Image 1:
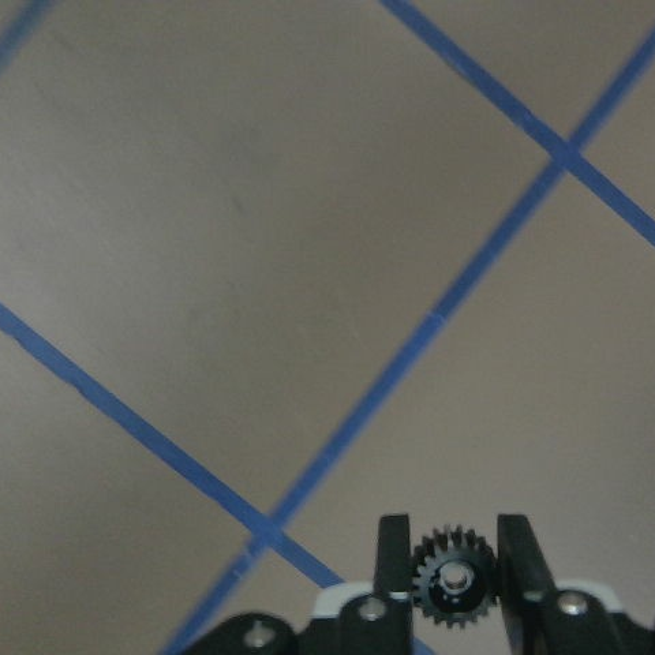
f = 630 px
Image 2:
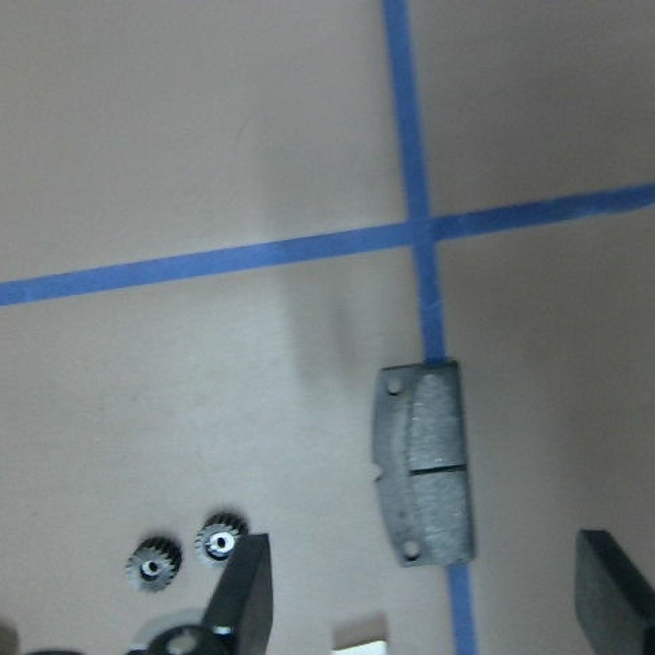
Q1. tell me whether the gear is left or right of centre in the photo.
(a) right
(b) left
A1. (b)

